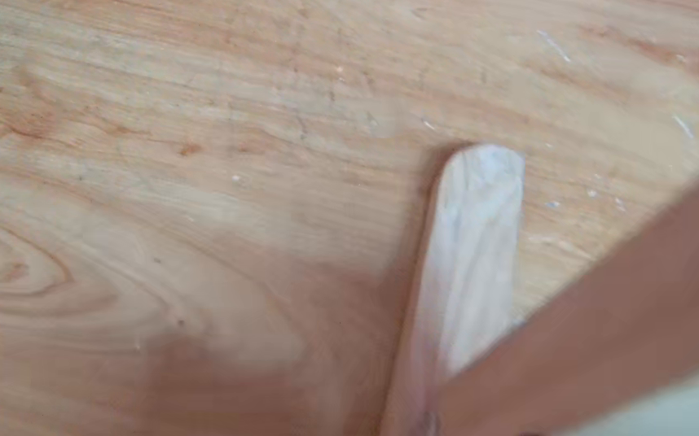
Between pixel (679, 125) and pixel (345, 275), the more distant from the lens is pixel (679, 125).
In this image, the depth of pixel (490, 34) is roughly 285 millimetres.
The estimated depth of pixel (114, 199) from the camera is 197 millimetres.
